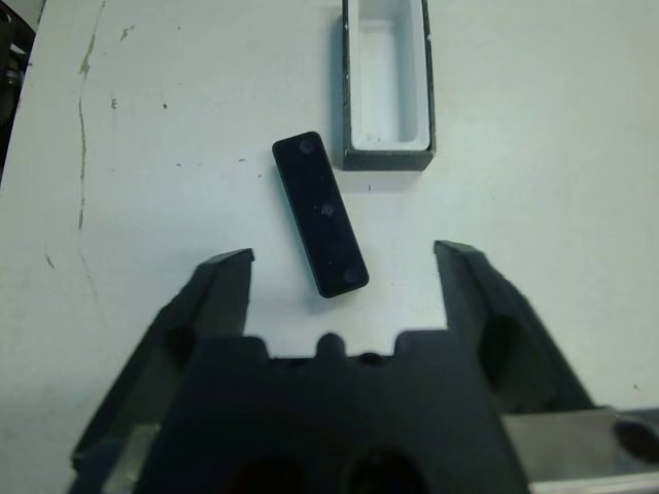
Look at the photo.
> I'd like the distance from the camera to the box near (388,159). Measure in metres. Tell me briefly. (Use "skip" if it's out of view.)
Approximately 0.173 m.
